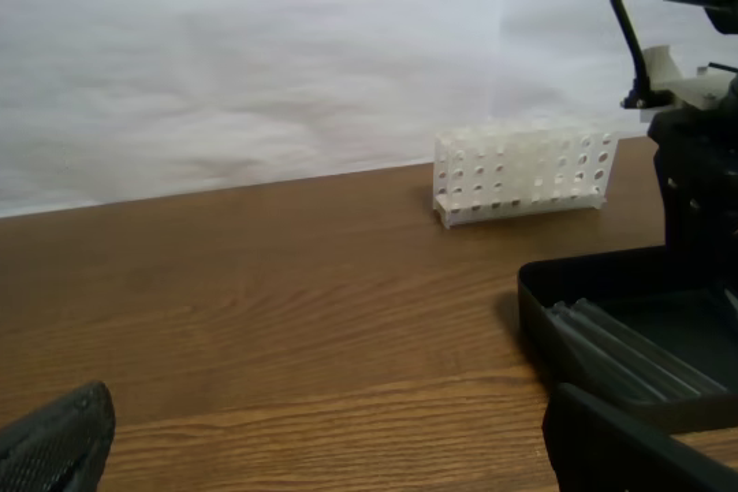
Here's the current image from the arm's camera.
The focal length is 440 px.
breadth of the white perforated plastic rack ... 0.093 meters
